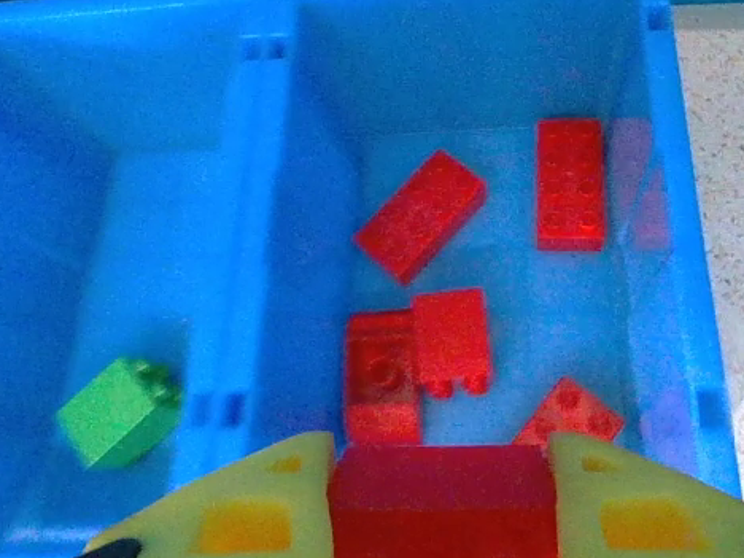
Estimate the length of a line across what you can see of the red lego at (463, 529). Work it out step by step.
True span ≈ 2.4 cm
Edge pixels: (333, 529), (555, 529)
Apparent span = 555 - 333 = 222 px
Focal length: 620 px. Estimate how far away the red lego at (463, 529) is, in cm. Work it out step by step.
Distance from the camera = focal length * true span / apparent span = 620 * 2.4 / 222 = 6.7 cm
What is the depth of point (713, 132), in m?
0.322
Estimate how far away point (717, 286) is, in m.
0.294
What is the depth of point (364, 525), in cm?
6.8
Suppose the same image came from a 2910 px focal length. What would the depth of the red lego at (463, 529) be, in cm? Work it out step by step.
Distance from the camera = focal length * true span / apparent span = 2910 * 2.4 / 222 = 31.5 cm
